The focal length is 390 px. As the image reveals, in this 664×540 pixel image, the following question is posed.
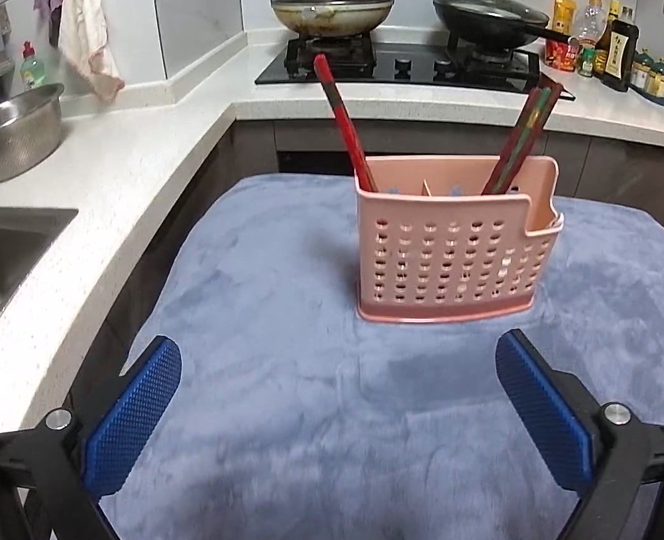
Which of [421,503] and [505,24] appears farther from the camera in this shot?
[505,24]

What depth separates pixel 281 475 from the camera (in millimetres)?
262

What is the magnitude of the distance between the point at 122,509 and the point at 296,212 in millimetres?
408

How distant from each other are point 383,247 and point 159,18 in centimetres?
67.0

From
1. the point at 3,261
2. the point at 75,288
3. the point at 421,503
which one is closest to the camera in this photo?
the point at 421,503

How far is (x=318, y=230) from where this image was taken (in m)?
0.480

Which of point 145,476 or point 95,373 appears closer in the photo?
point 145,476

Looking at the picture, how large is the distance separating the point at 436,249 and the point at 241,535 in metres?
0.269

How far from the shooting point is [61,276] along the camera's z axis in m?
0.350

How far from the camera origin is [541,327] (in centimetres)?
34.4

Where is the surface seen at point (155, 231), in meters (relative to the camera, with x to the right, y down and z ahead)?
(-0.230, -0.046, 0.465)

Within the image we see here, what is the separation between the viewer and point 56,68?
64.1 cm

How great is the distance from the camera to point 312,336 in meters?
0.361

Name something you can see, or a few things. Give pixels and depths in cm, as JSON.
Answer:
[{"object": "cloth", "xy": [271, 442], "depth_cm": 28.4}, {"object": "holder", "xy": [453, 241], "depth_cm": 30.1}, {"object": "counter", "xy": [95, 165], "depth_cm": 53.3}]

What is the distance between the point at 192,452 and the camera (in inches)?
10.78

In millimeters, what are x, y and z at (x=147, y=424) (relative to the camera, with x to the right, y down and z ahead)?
(-49, 43, 90)

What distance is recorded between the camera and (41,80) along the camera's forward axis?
0.634 m

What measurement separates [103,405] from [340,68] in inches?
36.12
